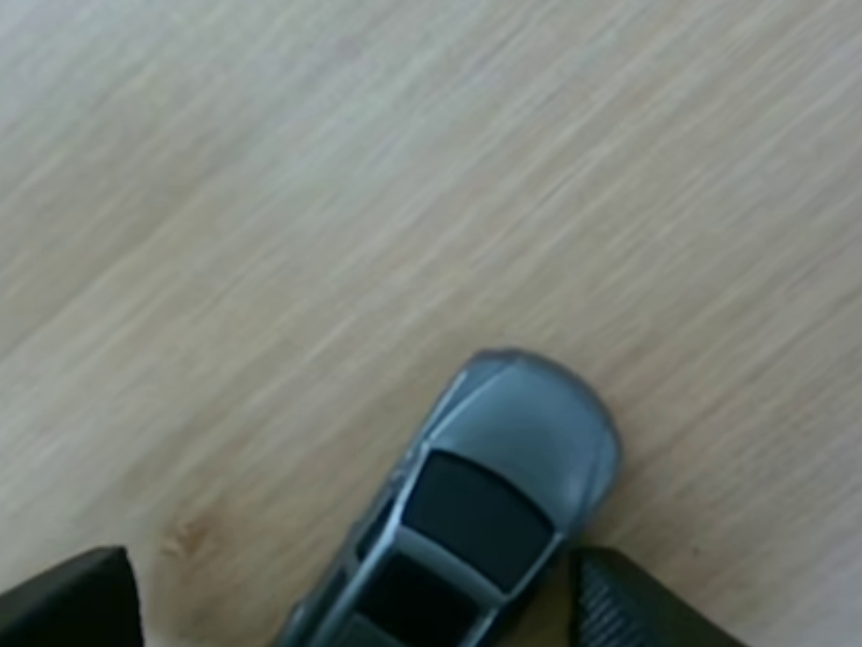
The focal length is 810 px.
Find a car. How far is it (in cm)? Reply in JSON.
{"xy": [506, 471], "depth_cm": 10.0}
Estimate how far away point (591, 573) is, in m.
0.101
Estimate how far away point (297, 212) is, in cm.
10.6
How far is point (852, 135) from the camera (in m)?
0.101
